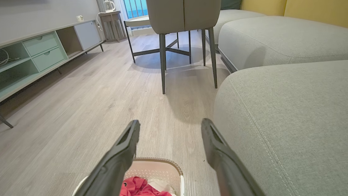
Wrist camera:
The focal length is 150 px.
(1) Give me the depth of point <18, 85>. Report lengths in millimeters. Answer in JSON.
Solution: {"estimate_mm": 1243}
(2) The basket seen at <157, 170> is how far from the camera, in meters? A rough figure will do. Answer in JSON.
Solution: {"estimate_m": 0.50}
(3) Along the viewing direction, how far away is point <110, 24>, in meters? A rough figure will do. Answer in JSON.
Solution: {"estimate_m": 2.82}
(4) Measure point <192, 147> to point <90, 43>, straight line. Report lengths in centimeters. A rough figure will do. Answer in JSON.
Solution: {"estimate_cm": 230}
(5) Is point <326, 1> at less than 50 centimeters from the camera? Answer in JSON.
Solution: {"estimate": false}
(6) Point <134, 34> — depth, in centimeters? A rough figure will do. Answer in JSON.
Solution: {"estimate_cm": 331}
